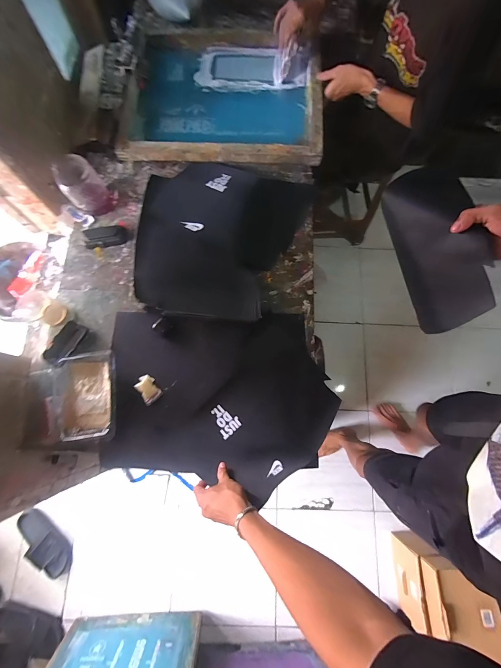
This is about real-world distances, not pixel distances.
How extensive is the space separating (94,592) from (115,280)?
1156 mm

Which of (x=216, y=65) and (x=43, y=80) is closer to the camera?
(x=43, y=80)

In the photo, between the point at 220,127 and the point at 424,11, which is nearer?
the point at 220,127

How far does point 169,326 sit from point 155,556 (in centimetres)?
107.8

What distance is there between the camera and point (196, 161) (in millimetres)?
784

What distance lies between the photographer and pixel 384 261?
132.8 cm

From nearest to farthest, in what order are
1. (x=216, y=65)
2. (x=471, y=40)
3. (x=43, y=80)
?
(x=43, y=80), (x=216, y=65), (x=471, y=40)

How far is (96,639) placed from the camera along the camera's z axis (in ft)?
3.14

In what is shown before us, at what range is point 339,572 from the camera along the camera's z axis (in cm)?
34.7

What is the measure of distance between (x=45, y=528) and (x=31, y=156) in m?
1.25

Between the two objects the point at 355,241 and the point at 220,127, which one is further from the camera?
the point at 355,241

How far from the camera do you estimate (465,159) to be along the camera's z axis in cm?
137.2

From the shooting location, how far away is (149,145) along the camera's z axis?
74.9cm

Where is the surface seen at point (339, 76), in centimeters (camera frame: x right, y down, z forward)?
(23.2, -67.5, 76.0)

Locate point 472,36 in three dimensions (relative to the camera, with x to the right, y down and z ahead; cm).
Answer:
(76.9, -103.2, 100.5)

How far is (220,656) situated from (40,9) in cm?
213.7

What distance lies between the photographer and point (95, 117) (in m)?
0.83

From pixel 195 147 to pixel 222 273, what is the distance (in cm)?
33.6

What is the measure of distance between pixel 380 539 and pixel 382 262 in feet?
3.71

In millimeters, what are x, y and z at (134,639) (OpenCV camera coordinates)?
(-380, 1003, 952)

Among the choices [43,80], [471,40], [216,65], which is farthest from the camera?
[471,40]

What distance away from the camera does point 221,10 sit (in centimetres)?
93.5

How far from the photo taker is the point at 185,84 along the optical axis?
2.768ft
